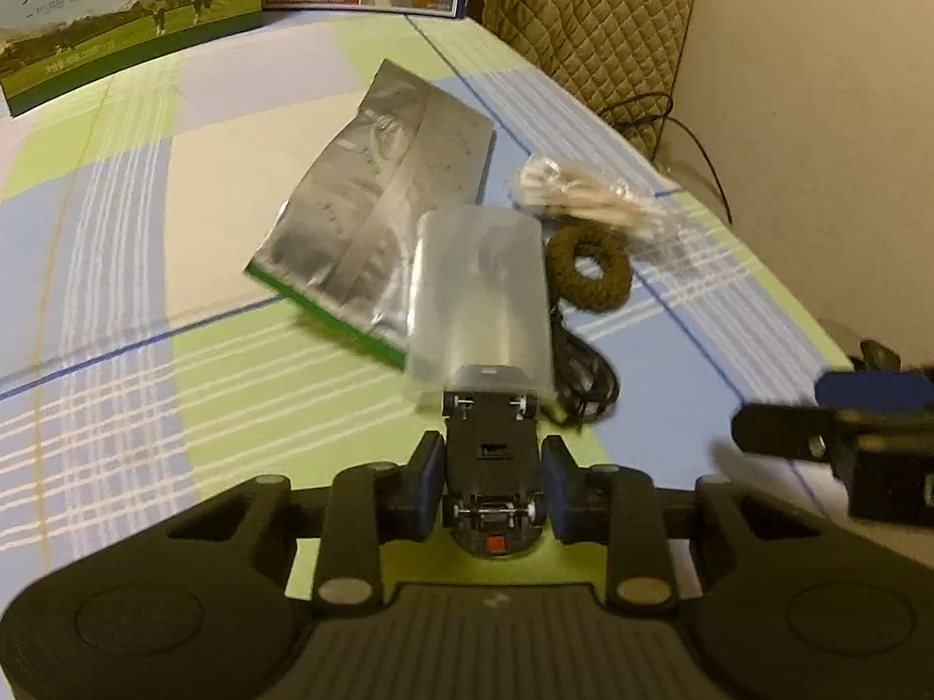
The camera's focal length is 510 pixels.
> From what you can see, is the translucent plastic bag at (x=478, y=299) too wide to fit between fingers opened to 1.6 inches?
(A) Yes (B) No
(A)
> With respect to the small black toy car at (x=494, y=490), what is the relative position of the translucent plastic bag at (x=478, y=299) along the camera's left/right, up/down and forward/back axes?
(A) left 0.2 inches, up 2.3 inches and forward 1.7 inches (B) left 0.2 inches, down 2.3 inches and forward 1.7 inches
(A)
